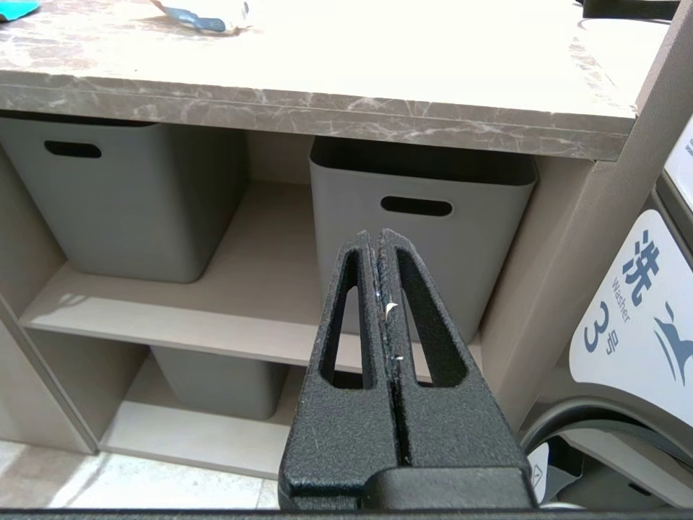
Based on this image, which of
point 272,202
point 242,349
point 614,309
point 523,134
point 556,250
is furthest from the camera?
point 272,202

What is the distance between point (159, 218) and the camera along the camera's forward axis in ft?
2.23

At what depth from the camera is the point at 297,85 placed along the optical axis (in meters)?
0.37

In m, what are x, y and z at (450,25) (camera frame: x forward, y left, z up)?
(0.506, -0.113, 0.255)

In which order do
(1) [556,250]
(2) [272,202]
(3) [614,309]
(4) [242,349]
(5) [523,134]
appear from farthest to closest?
(2) [272,202]
(4) [242,349]
(1) [556,250]
(5) [523,134]
(3) [614,309]

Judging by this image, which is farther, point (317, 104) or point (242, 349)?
point (242, 349)

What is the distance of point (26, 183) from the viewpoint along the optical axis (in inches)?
25.84

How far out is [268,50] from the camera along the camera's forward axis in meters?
0.43

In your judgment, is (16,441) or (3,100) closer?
(3,100)

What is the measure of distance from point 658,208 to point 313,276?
1.924 ft

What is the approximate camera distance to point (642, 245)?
290mm

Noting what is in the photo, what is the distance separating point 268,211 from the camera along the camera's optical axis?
92.5cm

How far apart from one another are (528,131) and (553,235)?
13.2 centimetres

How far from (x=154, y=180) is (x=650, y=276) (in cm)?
57.8

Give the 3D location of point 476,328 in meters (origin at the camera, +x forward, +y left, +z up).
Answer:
(0.685, -0.189, -0.101)

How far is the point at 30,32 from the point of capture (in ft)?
1.49

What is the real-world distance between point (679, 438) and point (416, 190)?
33.6 centimetres

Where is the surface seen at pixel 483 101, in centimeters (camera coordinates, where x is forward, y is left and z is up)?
(35.3, -10.3, 12.0)

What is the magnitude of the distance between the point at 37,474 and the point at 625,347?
3.731ft

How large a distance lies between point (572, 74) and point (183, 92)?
1.082 ft

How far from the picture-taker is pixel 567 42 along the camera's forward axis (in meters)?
0.47

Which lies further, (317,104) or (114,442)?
(114,442)

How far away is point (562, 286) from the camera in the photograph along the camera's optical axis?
1.507ft
